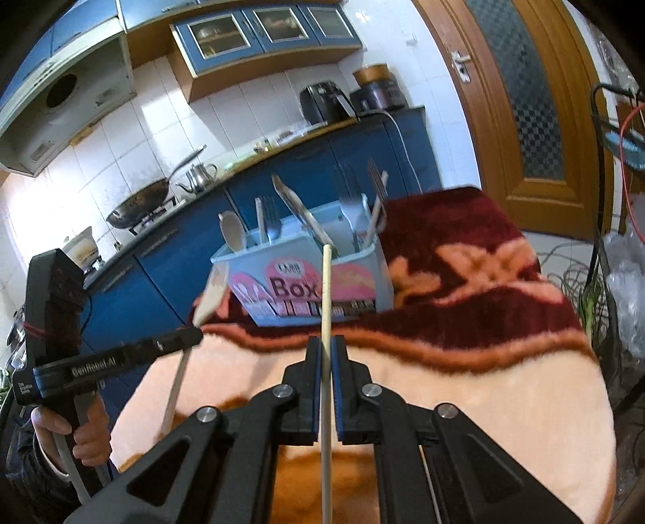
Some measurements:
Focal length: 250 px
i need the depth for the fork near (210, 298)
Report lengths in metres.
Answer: 0.204 metres
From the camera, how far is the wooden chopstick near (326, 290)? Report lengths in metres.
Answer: 0.137 metres
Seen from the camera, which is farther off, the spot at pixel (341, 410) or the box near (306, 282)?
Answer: The box near (306, 282)
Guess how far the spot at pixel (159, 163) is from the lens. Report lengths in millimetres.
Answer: 952 millimetres
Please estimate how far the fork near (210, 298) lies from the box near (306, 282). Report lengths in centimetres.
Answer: 9.6 centimetres
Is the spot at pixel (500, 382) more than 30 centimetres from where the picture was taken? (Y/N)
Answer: N
